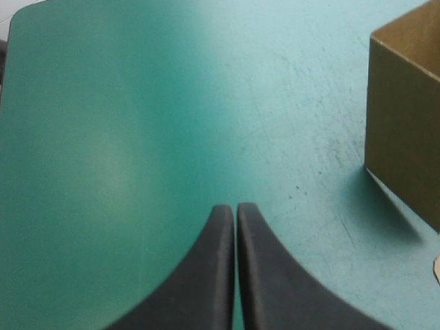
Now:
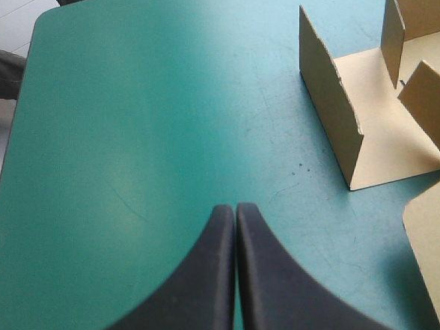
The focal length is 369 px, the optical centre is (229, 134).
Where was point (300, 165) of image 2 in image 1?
[297, 188]
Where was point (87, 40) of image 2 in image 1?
[70, 39]
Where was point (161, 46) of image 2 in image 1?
[150, 50]
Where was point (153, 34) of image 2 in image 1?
[141, 35]
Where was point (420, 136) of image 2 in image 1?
hidden
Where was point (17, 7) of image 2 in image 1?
out of view
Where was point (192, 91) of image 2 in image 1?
[185, 103]
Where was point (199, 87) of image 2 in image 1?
[192, 99]
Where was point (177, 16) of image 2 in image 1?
[166, 16]
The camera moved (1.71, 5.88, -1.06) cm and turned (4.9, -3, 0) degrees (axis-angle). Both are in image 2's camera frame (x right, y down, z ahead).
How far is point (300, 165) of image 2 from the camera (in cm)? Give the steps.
Match in image 1: (297, 188)
Lens distortion: small
With the camera's turn undone = (297, 188) rotated by (-4.9, 3, 0) degrees = (319, 222)
Disparity in y = 222 − 165 = 57 px
Pixels from centre = 222 − 134 = 88 px
Depth = (focal length × move down − pixels from centre × move ahead) ÷ disparity = (369 × 5.88 − 88 × (-1.06)) ÷ 57 = (2169.72 − (-93.28)) ÷ 57 = 2263 ÷ 57 = 39.7 cm
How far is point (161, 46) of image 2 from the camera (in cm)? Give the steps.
Match in image 1: (150, 50)
Lens distortion: small
With the camera's turn undone = (150, 50) rotated by (-4.9, 3, 0) degrees = (171, 83)
Disparity in y = 83 − 46 = 37 px
Pixels from centre = 83 − 134 = -51 px
Depth = (focal length × move down − pixels from centre × move ahead) ÷ disparity = (369 × 5.88 − (-51) × (-1.06)) ÷ 37 = (2169.72 − 54.06) ÷ 37 = 2115.66 ÷ 37 = 57.2 cm
